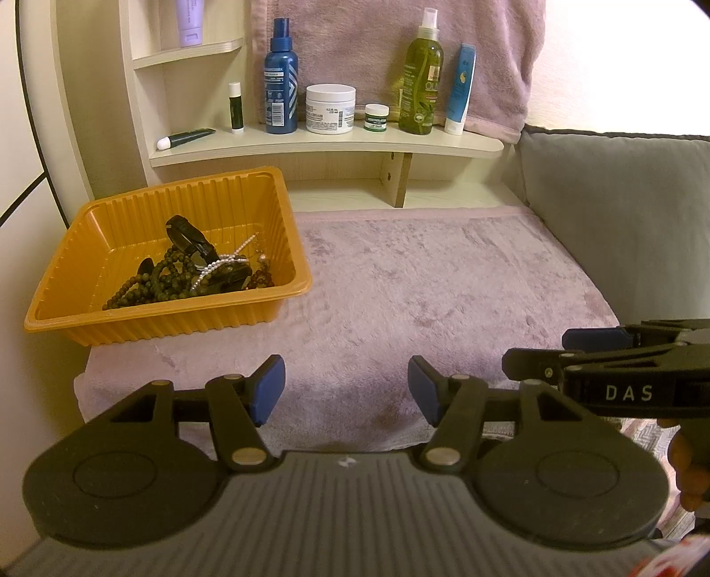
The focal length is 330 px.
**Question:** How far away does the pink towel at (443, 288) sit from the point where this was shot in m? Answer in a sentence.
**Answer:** It's about 0.345m away.

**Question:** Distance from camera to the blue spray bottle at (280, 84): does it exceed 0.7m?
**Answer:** nope

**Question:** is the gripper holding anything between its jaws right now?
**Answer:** No, the jaws are empty.

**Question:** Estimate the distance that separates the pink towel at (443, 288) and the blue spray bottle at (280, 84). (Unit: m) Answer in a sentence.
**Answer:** I get 0.306m.

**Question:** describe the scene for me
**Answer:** A two-jaw gripper faces a surface covered in pinkish fabric, with a bin of beaded jewelry on the left, a pale shelf of toiletries at the back, a grey cushion on the right, and part of a hand and another device marked DAS at the right edge.

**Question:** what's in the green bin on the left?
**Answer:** The bin is actually orange-yellow, and it holds a tangle of beaded strands and some dark items.

